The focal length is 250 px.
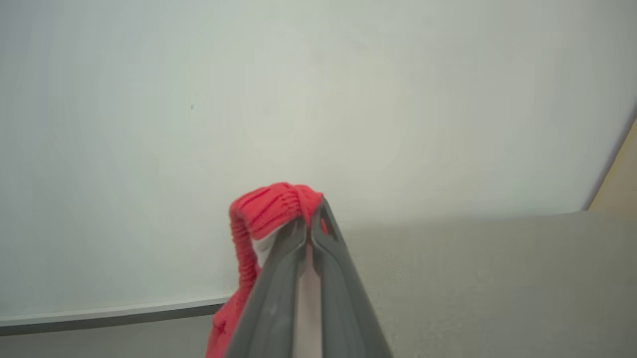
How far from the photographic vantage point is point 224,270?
71.6 centimetres

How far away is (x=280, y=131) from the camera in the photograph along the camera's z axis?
1.869 ft

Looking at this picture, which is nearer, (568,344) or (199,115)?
(568,344)

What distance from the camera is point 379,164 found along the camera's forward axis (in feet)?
2.172

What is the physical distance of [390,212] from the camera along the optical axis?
0.745 metres

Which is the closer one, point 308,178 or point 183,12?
point 183,12

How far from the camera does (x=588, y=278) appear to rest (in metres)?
0.380

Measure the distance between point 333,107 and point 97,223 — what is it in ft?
2.096

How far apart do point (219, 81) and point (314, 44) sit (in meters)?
0.213

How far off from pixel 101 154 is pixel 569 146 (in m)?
1.304

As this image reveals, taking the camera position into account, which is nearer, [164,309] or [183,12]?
[183,12]

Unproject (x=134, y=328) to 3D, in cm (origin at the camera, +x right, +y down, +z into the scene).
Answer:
(-48.5, 34.2, 61.4)

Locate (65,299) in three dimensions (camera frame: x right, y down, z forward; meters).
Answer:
(-0.711, 0.285, 0.638)

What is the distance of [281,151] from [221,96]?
0.173 m

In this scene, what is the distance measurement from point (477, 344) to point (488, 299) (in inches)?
3.15

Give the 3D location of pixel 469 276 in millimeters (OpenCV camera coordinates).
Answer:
(234, 123, 376)

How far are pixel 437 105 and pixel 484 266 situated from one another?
0.409 metres

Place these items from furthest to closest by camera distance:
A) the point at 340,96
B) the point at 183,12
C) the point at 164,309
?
the point at 164,309, the point at 340,96, the point at 183,12

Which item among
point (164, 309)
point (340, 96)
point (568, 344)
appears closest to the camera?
point (568, 344)

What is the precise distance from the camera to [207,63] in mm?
479

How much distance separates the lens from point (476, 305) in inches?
12.98

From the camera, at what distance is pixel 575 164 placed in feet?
2.595

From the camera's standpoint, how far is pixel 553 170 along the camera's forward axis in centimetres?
78.5
